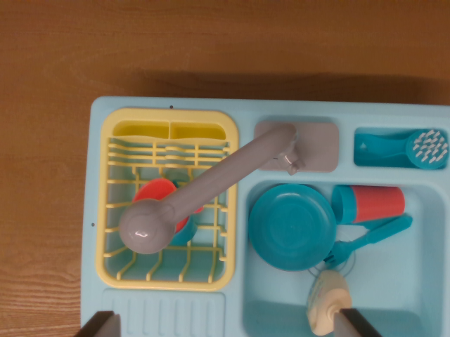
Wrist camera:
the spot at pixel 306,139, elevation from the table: 0.12 m.
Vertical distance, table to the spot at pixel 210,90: 0.00 m.
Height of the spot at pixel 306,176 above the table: 0.10 m.
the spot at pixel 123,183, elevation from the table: 0.08 m.
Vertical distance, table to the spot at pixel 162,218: 0.30 m.
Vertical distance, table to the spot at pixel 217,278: 0.10 m.
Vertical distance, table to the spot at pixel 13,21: 0.00 m.
